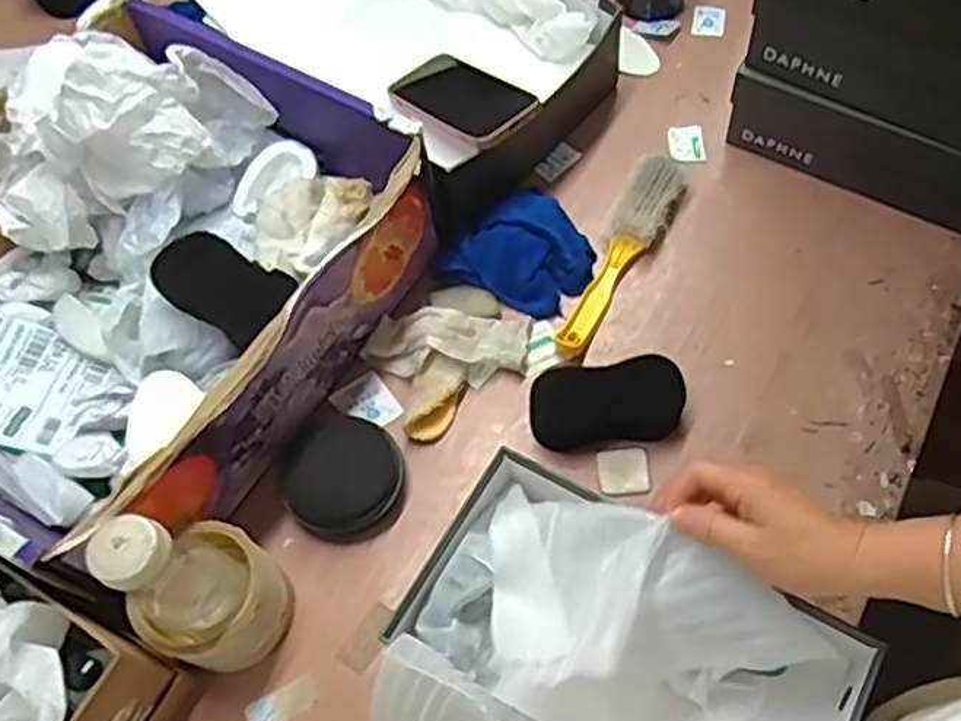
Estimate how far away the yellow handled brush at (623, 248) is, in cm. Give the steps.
Edge pixels: (672, 159), (566, 360)
True size across the view ≈ 20.8 cm
Apparent size = √((672 - 566)² + (360 - 159)²) = 227 px
Focal length ≈ 840 px
Distance from the camera = focal length × true size / apparent size = 840 × 20.8 / 227 = 77.0 cm
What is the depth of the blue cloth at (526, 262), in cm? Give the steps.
Edge pixels: (445, 282), (549, 195)
True size across the view ≈ 12.3 cm
Apparent size = √((549 - 445)² + (282 - 195)²) = 136 px
Distance from the camera = focal length × true size / apparent size = 840 × 12.3 / 136 = 76.0 cm
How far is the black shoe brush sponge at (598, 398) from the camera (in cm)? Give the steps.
Edge pixels: (529, 414), (687, 394)
True size across the view ≈ 13.2 cm
Apparent size = √((687 - 529)² + (414 - 394)²) = 159 px
Distance from the camera = focal length × true size / apparent size = 840 × 13.2 / 159 = 69.7 cm
